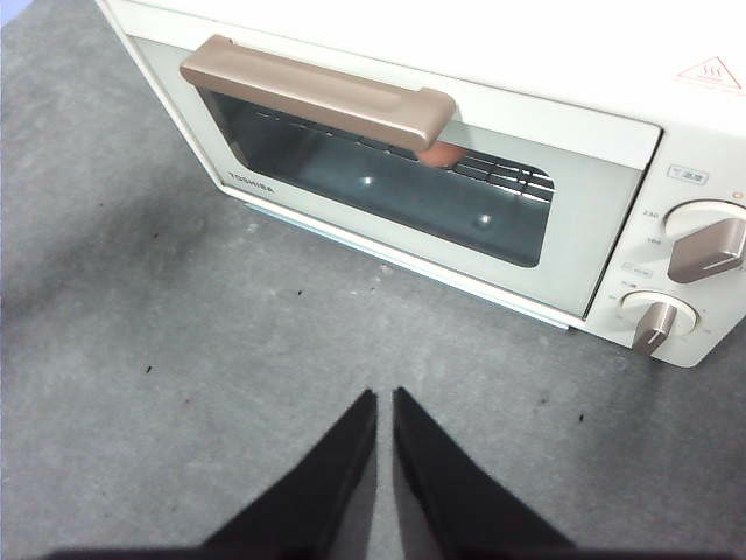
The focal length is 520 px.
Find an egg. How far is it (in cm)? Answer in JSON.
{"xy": [440, 155], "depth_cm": 26.7}
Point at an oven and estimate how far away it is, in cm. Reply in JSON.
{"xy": [582, 221], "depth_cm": 25.0}
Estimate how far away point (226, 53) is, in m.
0.26
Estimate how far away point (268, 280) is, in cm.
41.3
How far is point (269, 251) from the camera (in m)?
0.43
